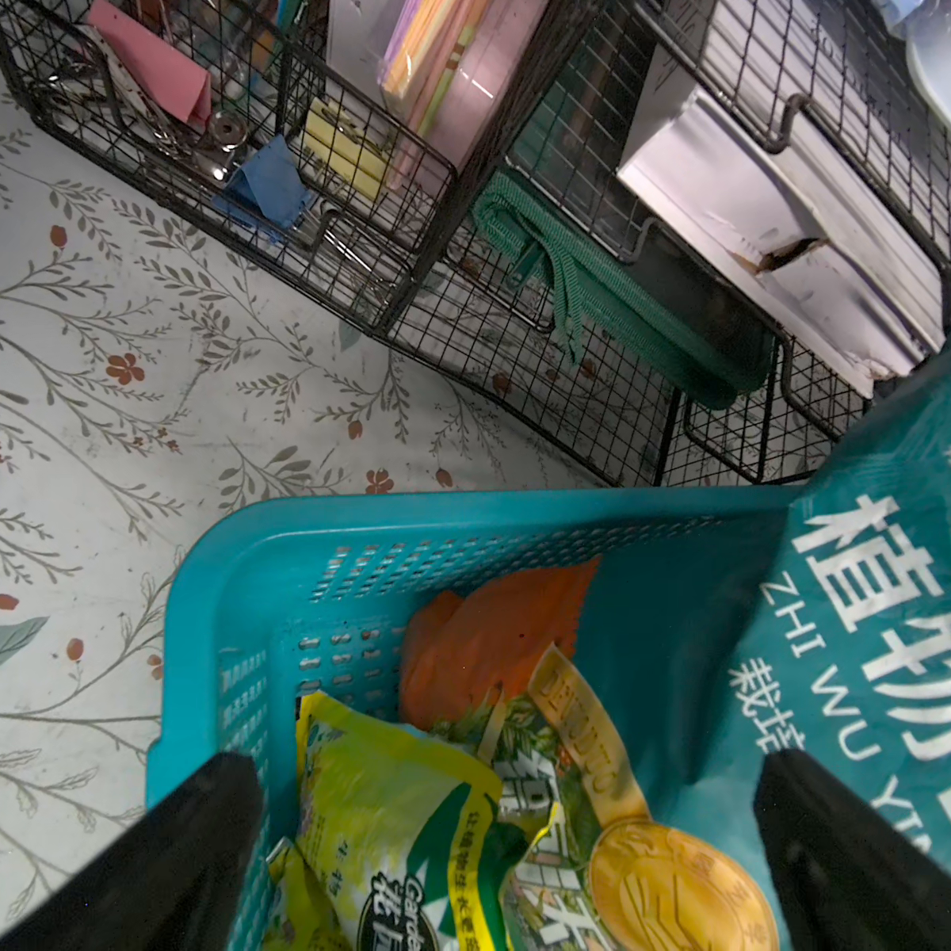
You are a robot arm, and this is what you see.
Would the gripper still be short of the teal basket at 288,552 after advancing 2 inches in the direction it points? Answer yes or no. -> yes
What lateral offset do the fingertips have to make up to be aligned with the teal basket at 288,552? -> Best guess: 2.9 inches left.
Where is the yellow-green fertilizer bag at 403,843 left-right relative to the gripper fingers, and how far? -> 1.2 inches left, roughly.
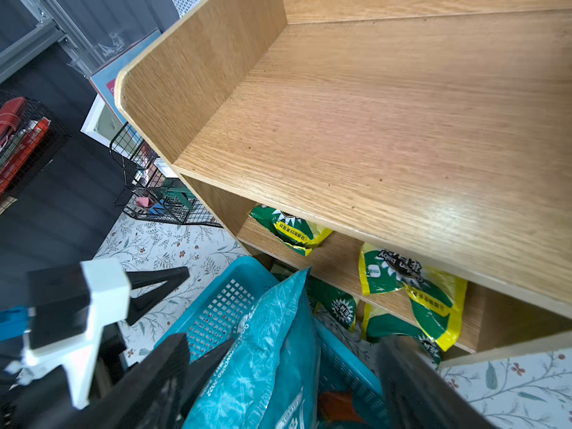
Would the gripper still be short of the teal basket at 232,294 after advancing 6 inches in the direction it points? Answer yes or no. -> yes
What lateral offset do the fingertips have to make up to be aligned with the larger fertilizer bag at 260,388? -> Best guess: 0.7 inches left.
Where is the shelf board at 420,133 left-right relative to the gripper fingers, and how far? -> 3.9 inches right, roughly.
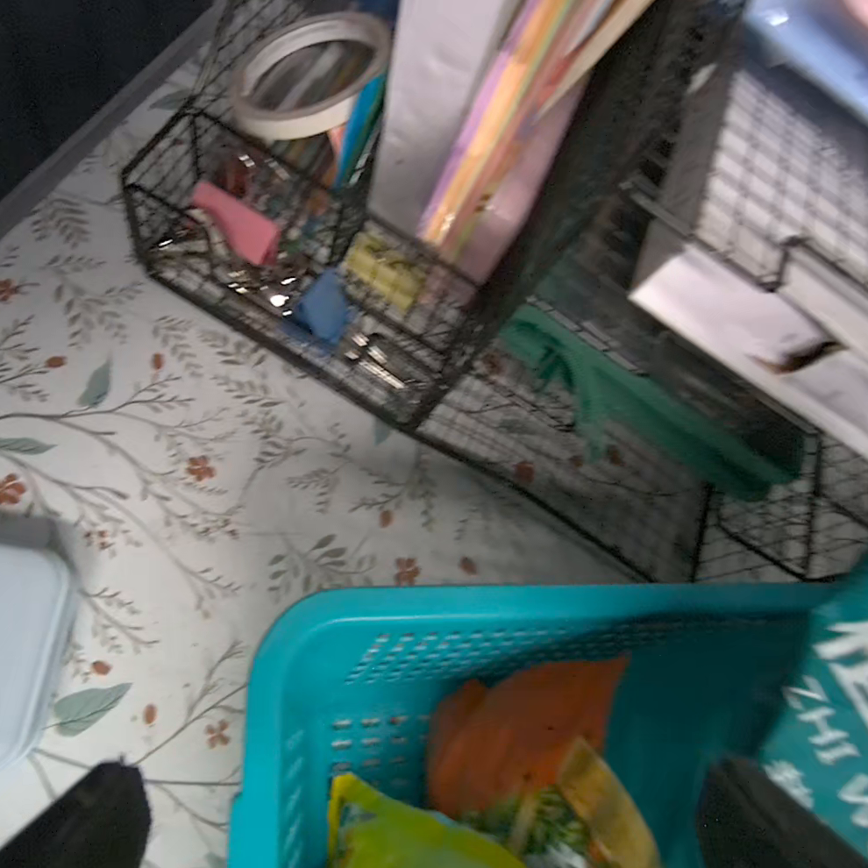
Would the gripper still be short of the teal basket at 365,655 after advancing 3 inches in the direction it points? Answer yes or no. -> yes
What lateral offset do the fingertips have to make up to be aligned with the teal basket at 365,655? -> Best guess: 0.8 inches left.
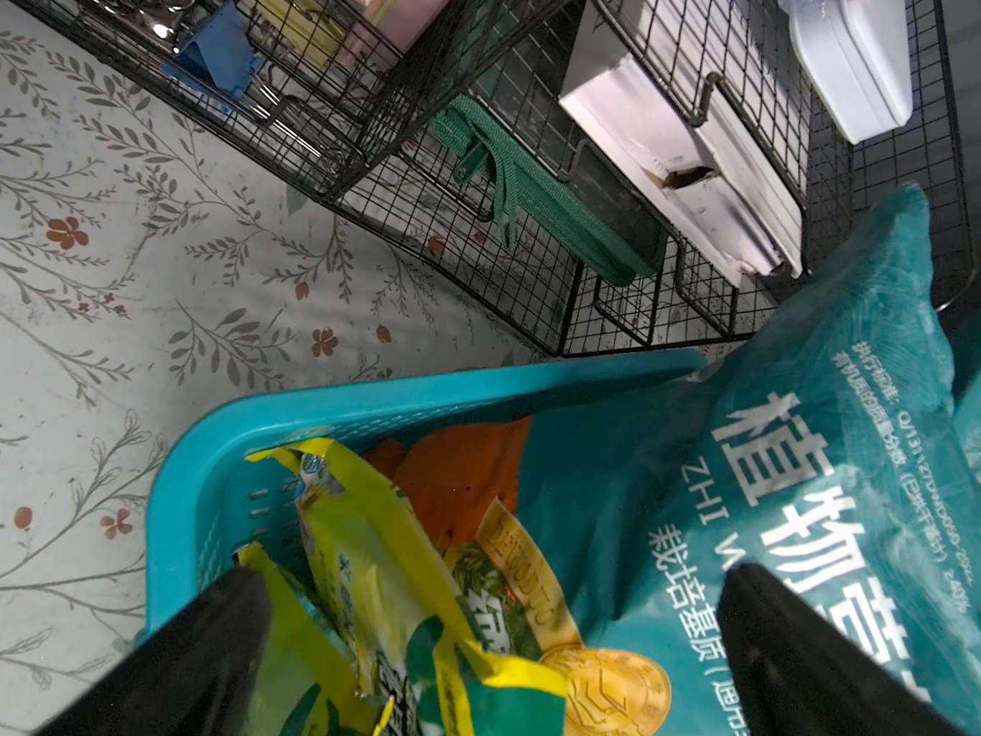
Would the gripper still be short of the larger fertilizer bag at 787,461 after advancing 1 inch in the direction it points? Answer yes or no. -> yes
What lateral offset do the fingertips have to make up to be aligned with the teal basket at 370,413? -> Best guess: 1.9 inches left.
